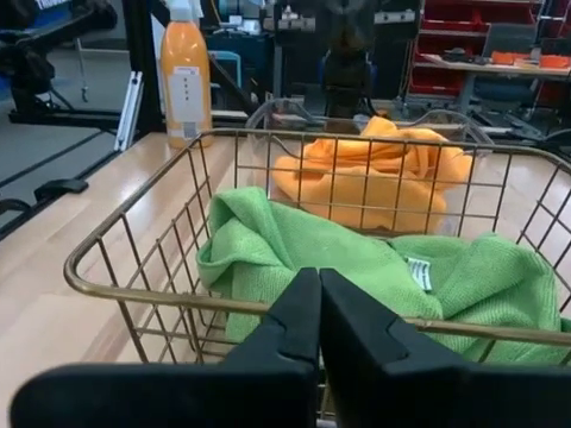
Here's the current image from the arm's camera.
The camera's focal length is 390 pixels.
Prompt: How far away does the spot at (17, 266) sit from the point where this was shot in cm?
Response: 34.5

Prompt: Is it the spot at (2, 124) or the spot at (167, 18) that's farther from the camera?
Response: spot at (2, 124)

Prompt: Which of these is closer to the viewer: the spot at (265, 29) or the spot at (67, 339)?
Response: spot at (67, 339)

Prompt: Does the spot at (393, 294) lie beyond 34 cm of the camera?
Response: No

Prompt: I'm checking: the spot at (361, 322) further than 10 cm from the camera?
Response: No

